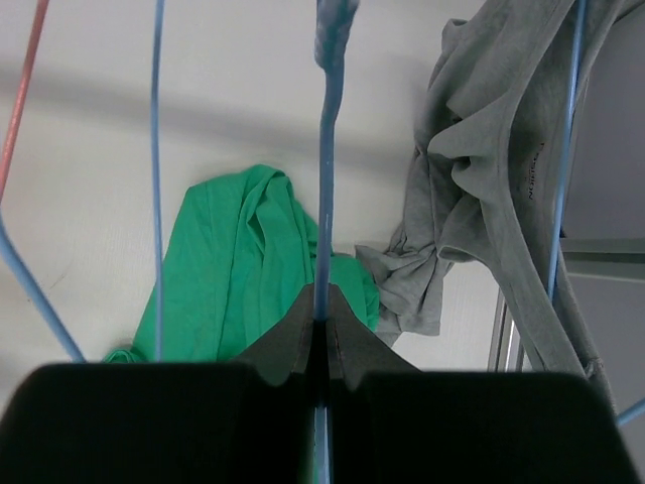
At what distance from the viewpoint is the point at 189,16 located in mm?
502

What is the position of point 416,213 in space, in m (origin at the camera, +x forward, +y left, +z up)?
(0.500, -0.119, 0.043)

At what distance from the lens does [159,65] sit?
499mm

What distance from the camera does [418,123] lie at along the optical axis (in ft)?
1.703

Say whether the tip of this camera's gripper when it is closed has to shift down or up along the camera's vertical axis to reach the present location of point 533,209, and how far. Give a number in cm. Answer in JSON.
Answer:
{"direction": "up", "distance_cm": 4.3}

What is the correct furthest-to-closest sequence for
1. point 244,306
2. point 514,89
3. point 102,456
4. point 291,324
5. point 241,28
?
1. point 241,28
2. point 244,306
3. point 514,89
4. point 291,324
5. point 102,456

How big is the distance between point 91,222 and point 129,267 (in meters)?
0.075

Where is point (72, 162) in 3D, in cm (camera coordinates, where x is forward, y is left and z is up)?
(49.1, 31.7, 10.6)

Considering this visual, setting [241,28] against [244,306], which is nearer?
[244,306]

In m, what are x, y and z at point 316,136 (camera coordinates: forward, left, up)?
(0.513, 0.009, 0.144)

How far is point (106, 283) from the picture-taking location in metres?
0.493

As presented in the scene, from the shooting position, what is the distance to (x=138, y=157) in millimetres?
497

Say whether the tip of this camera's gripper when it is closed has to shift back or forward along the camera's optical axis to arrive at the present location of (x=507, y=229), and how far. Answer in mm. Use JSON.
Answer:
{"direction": "forward", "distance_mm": 121}

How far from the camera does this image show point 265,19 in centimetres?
50.9

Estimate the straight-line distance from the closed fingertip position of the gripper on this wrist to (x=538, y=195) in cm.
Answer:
18.3

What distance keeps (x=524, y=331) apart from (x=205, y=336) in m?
0.359

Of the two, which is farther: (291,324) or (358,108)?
(358,108)

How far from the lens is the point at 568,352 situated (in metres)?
0.204

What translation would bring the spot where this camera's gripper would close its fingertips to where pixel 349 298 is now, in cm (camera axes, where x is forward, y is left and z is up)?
(31.2, -3.1, -4.3)

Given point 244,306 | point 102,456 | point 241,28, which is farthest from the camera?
point 241,28

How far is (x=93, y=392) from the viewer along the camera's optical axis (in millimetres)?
33

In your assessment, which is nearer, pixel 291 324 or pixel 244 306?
pixel 291 324

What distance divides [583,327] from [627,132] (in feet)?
1.355

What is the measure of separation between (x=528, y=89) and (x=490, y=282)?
1.101 feet

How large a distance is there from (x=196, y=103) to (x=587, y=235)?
54.0cm

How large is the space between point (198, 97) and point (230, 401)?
534 mm

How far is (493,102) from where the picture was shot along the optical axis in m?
0.284
